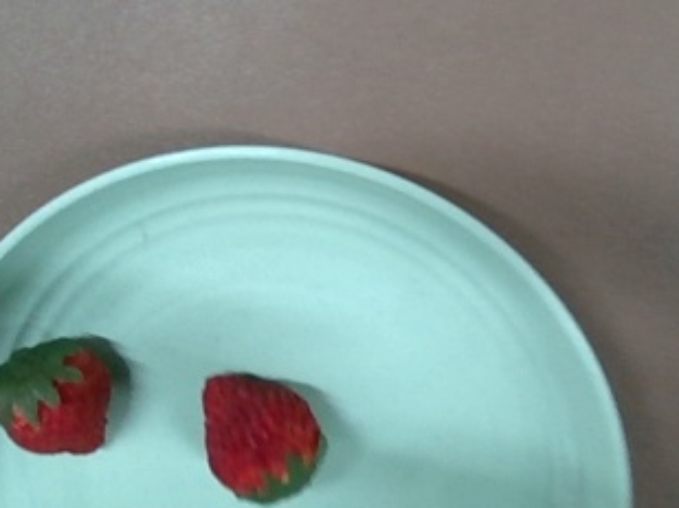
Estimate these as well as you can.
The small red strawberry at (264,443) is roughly 3.2 cm across.
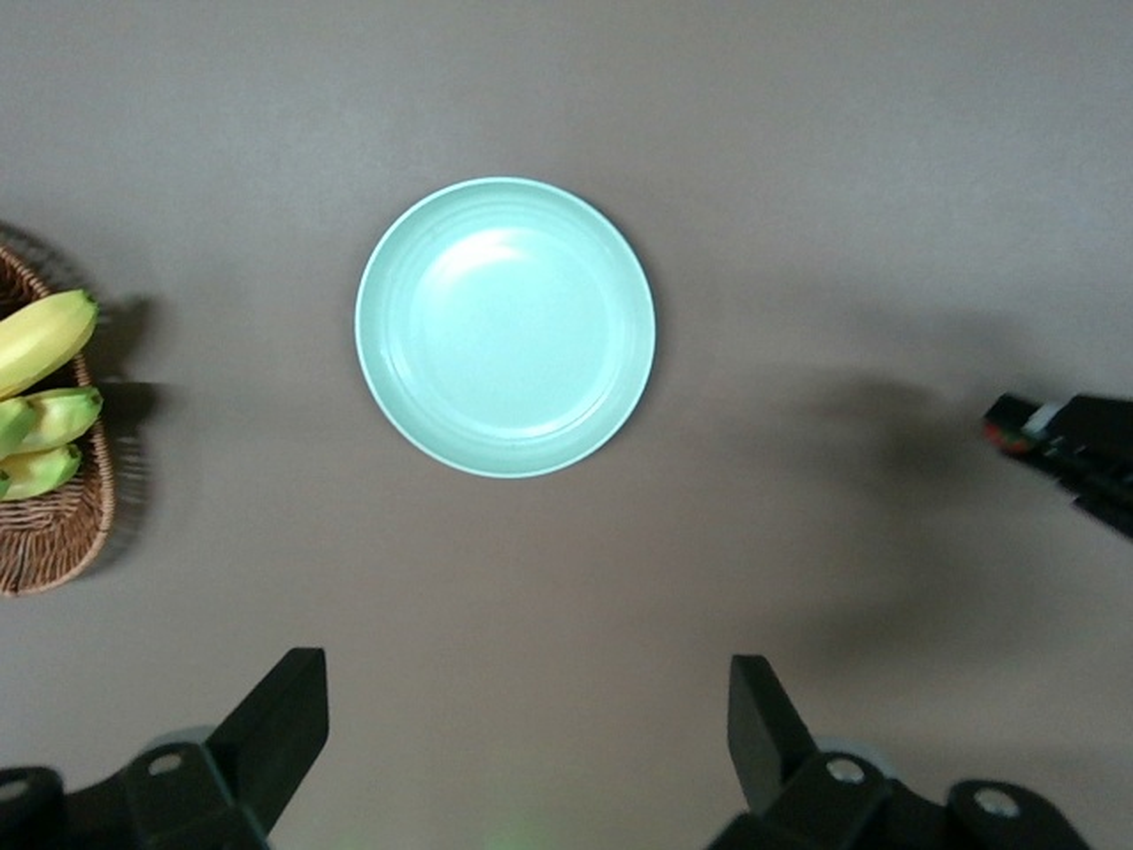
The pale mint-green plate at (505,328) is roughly 19.7 cm across.
